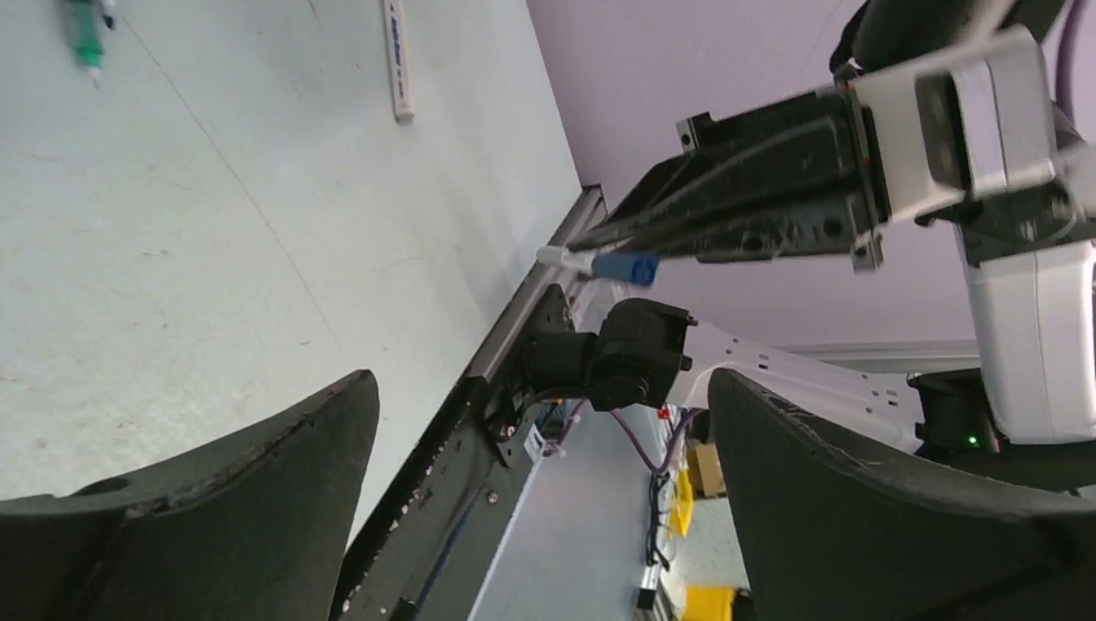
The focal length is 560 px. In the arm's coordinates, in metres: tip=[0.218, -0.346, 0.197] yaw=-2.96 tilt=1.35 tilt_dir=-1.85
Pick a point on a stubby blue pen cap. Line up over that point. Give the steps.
Stubby blue pen cap: at (622, 265)
Going straight down, the gripper lands at: (136, 389)
Error right in the picture ≈ 0.078 m
Error up in the picture ≈ 0.050 m
Picture right, in the arm's axes = (cos(yaw), sin(yaw)) = (cos(-2.96), sin(-2.96)) = (-0.984, -0.181)
Picture up, in the arm's axes = (-sin(yaw), cos(yaw)) = (0.181, -0.984)
Move = error right · picture right + error up · picture up = 0.078 · (-0.984, -0.181) + 0.050 · (0.181, -0.984) = (-0.068, -0.063) m
Goal = tip + move = (0.218, -0.346) + (-0.068, -0.063) = (0.150, -0.409) m
Distance to move = √((-0.068)² + (-0.063)²) = 0.093 m
Lined up to begin with (within 0.02 m)? 0.093 ≥ 0.02, so no
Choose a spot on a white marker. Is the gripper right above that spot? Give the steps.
White marker: at (397, 44)
Going straight down, the gripper lands at: (136, 389)
Error right in the picture ≈ 0.131 m
Error up in the picture ≈ 0.242 m
Picture right, in the arm's axes = (cos(yaw), sin(yaw)) = (cos(-2.96), sin(-2.96)) = (-0.984, -0.181)
Picture up, in the arm's axes = (-sin(yaw), cos(yaw)) = (0.181, -0.984)
Move = error right · picture right + error up · picture up = 0.131 · (-0.984, -0.181) + 0.242 · (0.181, -0.984) = (-0.085, -0.262) m
Goal = tip + move = (0.218, -0.346) + (-0.085, -0.262) = (0.133, -0.608) m
Distance to move = √((-0.085)² + (-0.262)²) = 0.275 m
Lined up (within 0.02 m)? 0.275 ≥ 0.02, so no
